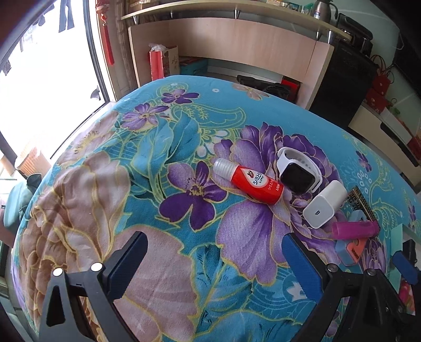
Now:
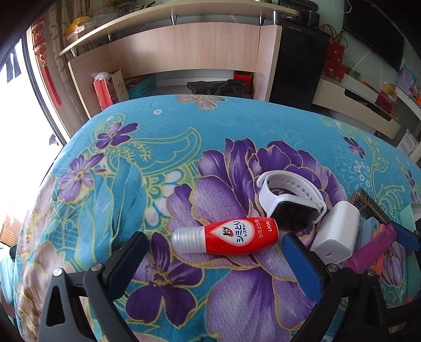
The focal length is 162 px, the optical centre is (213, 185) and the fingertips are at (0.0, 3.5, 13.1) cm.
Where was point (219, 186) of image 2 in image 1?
[251, 147]
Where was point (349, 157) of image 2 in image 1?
[355, 165]
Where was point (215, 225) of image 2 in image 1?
[244, 167]
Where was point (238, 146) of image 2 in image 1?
[271, 129]
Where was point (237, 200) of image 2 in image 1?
[261, 159]
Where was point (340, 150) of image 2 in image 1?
[348, 157]
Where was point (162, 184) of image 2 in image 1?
[213, 135]
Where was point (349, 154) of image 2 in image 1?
[356, 163]
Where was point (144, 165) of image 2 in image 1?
[201, 121]
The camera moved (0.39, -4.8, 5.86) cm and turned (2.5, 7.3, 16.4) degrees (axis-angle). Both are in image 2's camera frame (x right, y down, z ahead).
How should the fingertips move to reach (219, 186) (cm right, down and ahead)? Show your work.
Same point in image 1: (251, 147)
Lens distortion: small
Without the rotation = (251, 147) rotated by (-2.5, -7.3, -16.4) degrees = (219, 149)
Shift in y = 149 - 186 = -37 px
Pixels from centre = 149 - 185 = -36 px
Depth = (focal length * move down - pixels from centre * move ahead) / shift = (162 * (-4.8) - (-36) * 5.86) / (-37) = (-777.6 - (-210.96)) / (-37) = -566.64 / (-37) = 15.3 cm
Right of the camera = (x - centre x) * depth / focal length = (219 - 213) * 15.3 / 162 = 0.6 cm
Down from the camera = (y - centre y) * depth / focal length = (186 - 185) * 15.3 / 162 = 0.1 cm
From the fingertips = (right, down, depth) - fingertips = (0.6, 0.1, 15.3) - (0.0, 3.5, 13.1) = (0.6, -3.4, 2.2) cm
Between the fingers? no
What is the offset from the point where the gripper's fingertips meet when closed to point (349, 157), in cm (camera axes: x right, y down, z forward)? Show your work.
Same point in image 1: (355, 165)
Lens distortion: too large to triangulate
Estimated depth: about 16.9 cm
Right of the camera: about 19.5 cm
Down from the camera: about -4.0 cm
From the fingertips = (right, down, depth) - fingertips = (19.5, -4.0, 16.9) - (0.0, 3.5, 13.1) = (19.5, -7.5, 3.8) cm
Between the fingers? no
